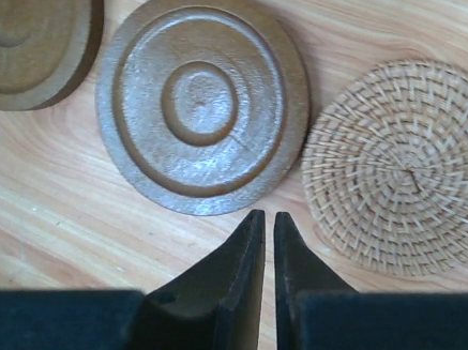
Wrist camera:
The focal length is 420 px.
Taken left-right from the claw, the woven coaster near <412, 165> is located 6.3 cm to the right.
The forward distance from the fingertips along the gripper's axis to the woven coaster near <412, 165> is 4.1 cm.
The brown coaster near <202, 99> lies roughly 8.3 cm from the fingertips.
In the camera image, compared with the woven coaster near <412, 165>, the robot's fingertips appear lower.
